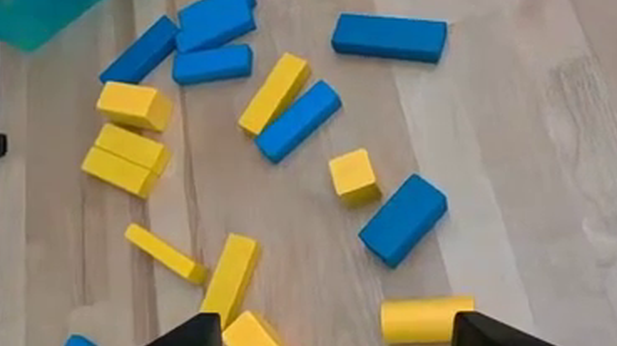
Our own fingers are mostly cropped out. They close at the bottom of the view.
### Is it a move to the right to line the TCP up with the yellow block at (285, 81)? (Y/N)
N

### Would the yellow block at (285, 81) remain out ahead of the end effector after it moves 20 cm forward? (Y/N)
Y

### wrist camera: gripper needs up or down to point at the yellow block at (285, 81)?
up

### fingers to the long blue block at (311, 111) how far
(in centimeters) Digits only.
35.4

